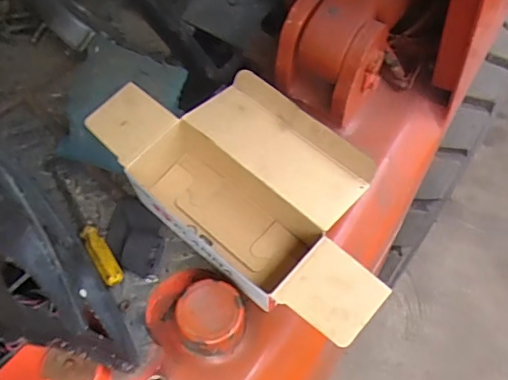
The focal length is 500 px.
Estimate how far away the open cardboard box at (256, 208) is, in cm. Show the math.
Endpoints: (129, 82), (382, 304)
Physical size ≈ 31.4 cm
Size in the image = √((382 - 129)² + (304 - 82)²) = 337 px
Depth = focal length × physical size / size in the image = 500 × 31.4 / 337 = 46.6 cm
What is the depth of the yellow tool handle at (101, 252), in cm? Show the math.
Endpoints: (84, 226), (117, 284)
Physical size ≈ 6.2 cm
Size in the image = √((117 - 84)² + (284 - 226)²) = 67 px
Depth = focal length × physical size / size in the image = 500 × 6.2 / 67 = 46.3 cm
